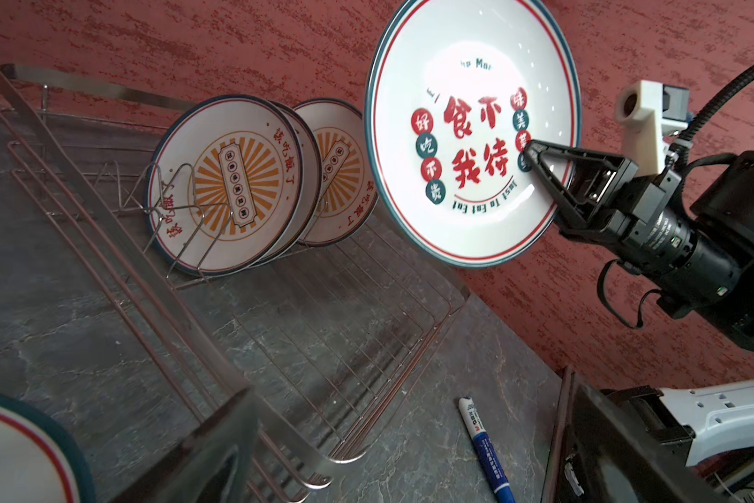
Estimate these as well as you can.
Are you pointing at the red-character plate near (473, 79) closely enough that the miss is under 2 in? (Y/N) Answer: N.
How far apart are the jaw tips and the blue marker? [inches] Answer: 13.5 in.
Give me the side offset to the dish rack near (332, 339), measured from the fingertips. [inches] Answer: Left by 3.8 in.
20 in forward along the gripper axis — would that still leave it short of the dish rack? (Y/N) Answer: N.
